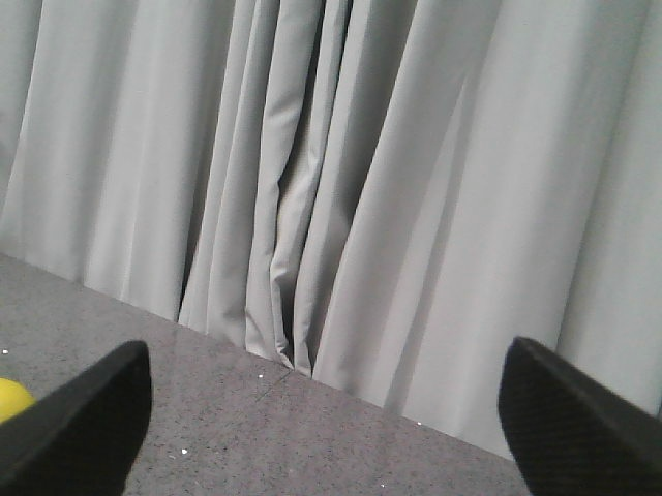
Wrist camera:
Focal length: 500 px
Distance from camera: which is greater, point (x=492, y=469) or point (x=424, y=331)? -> point (x=424, y=331)
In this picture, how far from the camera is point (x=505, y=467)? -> 59.9 centimetres
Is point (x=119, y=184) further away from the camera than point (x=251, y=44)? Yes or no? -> yes
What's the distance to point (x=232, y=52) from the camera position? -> 67.2 centimetres
